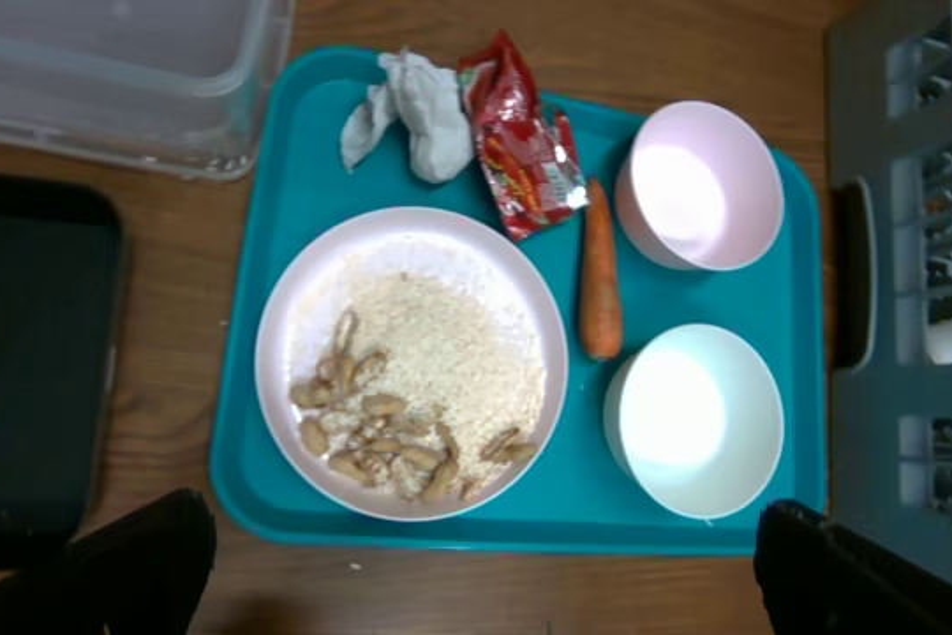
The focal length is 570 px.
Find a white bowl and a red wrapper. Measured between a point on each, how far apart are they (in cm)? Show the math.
White bowl: at (693, 404), depth ≈ 39.8 cm
Red wrapper: at (526, 147), depth ≈ 38.8 cm
Gap across the image ≈ 21.2 cm
Depth gap = 39.8 - 38.8 = 1.0 cm
Distance = √(gap across the image² + depth gap²) = √(21.2² + 1.0²) = 21.2 cm
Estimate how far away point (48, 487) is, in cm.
29.5
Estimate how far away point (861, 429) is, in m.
0.418
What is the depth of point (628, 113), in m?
0.414
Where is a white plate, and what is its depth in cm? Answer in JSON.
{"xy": [401, 223], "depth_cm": 35.3}
